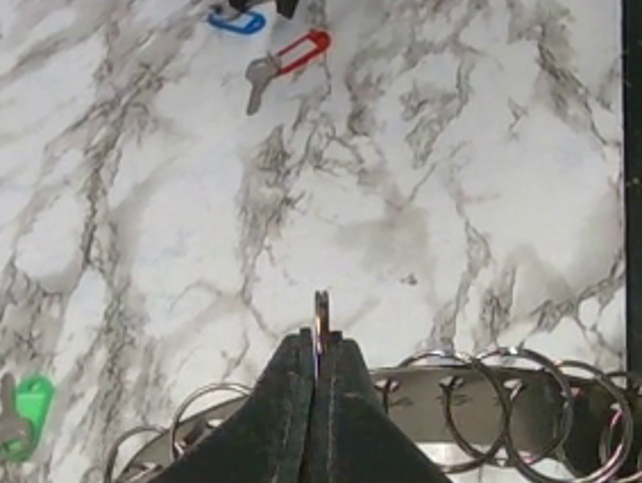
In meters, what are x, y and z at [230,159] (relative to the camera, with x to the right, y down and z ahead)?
(-0.056, -0.050, 0.554)

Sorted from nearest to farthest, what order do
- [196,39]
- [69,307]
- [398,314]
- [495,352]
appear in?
1. [495,352]
2. [398,314]
3. [69,307]
4. [196,39]

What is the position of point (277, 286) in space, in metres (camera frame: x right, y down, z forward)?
(-0.023, 0.024, 0.481)

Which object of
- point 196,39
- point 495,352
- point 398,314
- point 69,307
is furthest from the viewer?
point 196,39

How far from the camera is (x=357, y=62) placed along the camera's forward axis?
585 millimetres

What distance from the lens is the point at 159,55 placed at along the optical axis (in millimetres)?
641

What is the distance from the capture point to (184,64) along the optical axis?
627 millimetres

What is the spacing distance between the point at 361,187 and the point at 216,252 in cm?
9.1

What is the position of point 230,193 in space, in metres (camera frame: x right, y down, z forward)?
(-0.054, -0.028, 0.535)

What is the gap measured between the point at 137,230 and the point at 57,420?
4.95 inches

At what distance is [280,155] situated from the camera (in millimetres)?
546

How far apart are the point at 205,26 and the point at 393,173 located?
0.721 feet

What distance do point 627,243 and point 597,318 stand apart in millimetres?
51

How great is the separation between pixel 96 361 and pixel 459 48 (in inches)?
11.62

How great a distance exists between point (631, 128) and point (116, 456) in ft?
1.077

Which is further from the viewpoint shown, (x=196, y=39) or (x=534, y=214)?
(x=196, y=39)

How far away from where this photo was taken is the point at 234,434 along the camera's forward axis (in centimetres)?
10.1

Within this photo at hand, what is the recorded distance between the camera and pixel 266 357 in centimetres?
45.3

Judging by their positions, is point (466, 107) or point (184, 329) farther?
point (466, 107)

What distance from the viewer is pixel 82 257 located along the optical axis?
530 millimetres

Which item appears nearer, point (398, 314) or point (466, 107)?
point (398, 314)

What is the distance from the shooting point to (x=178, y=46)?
25.28 inches

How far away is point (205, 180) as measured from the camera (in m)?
0.547
